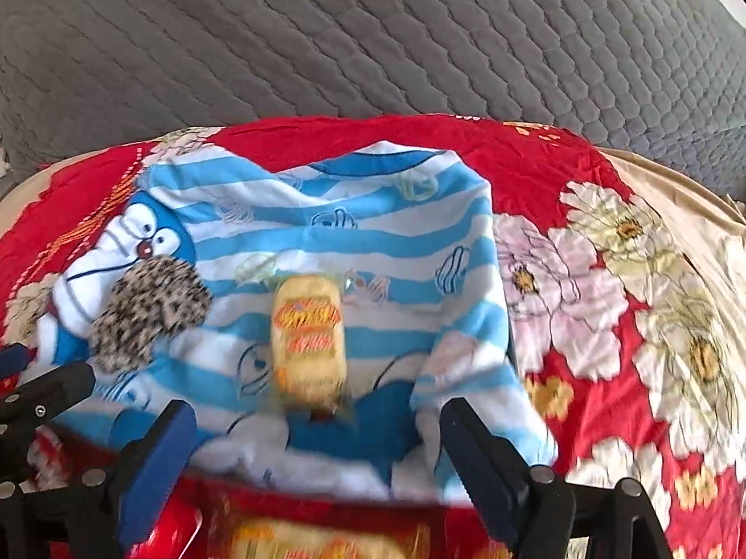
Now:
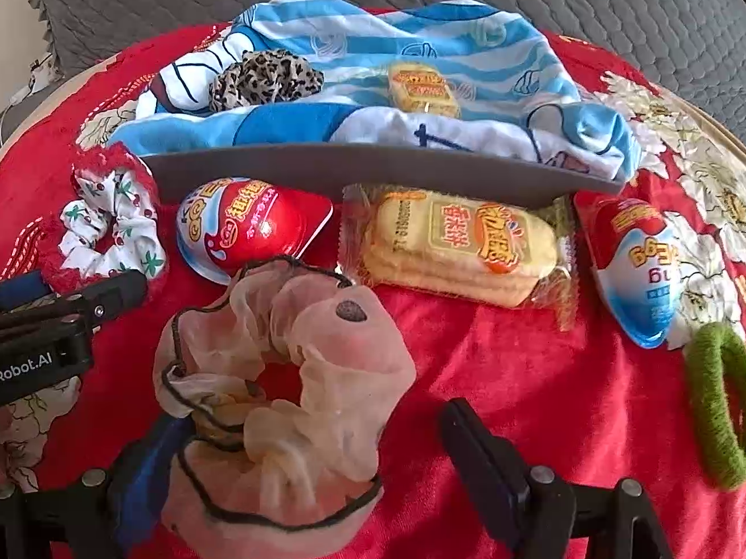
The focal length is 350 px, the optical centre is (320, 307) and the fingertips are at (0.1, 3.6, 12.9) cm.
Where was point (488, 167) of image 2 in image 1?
[338, 506]
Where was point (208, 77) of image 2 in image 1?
[103, 285]
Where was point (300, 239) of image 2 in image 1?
[176, 549]
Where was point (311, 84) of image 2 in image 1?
[193, 317]
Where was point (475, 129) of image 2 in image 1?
[323, 481]
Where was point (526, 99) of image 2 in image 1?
[446, 305]
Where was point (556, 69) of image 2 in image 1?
[485, 279]
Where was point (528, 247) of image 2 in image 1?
out of view
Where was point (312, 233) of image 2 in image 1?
[186, 544]
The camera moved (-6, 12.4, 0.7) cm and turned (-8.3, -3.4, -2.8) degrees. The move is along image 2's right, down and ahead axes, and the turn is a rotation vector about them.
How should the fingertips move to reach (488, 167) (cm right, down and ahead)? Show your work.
In image 1: (338, 506)
Lens distortion: too large to triangulate
Depth ≈ 13.0 cm
Right of the camera ≈ 7.3 cm
Down from the camera ≈ -6.1 cm
Offset = (right, down, depth) - fingertips = (7.3, -6.1, 13.0) - (0.1, 3.6, 12.9) = (7.2, -9.7, 0.1) cm
Between the fingers? no
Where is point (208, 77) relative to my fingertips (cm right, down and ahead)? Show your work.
In image 1: (103, 285)
Lens distortion: too large to triangulate
Depth ≈ 22.3 cm
Right of the camera ≈ -8.9 cm
Down from the camera ≈ -18.2 cm
Offset = (right, down, depth) - fingertips = (-8.9, -18.2, 22.3) - (0.1, 3.6, 12.9) = (-9.0, -21.8, 9.4) cm
Between the fingers? no
